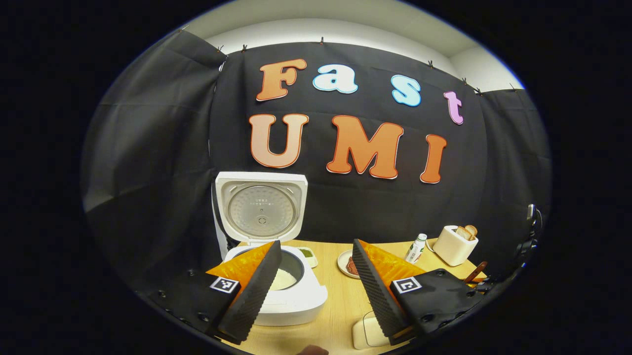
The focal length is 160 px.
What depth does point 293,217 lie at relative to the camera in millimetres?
440

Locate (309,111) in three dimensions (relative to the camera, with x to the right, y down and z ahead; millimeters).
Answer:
(-30, -373, 687)

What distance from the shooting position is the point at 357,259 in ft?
0.41

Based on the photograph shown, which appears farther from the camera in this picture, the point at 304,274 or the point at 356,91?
the point at 356,91

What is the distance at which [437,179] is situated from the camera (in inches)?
25.44

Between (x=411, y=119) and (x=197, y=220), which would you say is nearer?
(x=411, y=119)

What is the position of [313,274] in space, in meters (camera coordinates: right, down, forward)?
(-0.006, 0.267, 0.326)

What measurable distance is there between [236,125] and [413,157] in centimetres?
95.3

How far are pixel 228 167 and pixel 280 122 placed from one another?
43.9cm

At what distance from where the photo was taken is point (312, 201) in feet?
2.54

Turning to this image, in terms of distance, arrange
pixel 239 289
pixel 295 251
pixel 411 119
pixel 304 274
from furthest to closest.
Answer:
pixel 411 119 → pixel 295 251 → pixel 304 274 → pixel 239 289

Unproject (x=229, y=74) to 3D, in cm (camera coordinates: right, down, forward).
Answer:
(-53.5, -75.1, 65.6)

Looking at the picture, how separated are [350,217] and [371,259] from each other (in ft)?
2.25

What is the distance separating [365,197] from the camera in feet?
2.39

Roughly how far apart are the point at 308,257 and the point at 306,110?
75.8 centimetres

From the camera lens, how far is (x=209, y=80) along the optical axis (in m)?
0.60

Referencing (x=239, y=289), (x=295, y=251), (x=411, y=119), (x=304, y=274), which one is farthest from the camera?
(x=411, y=119)

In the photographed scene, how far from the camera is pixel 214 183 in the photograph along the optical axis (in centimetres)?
83.4

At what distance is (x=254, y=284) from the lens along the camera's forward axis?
0.235 ft

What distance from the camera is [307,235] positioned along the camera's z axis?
0.82 metres

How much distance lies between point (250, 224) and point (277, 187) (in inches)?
6.33

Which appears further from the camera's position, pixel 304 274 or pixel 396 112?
pixel 396 112

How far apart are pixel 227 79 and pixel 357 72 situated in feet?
2.51
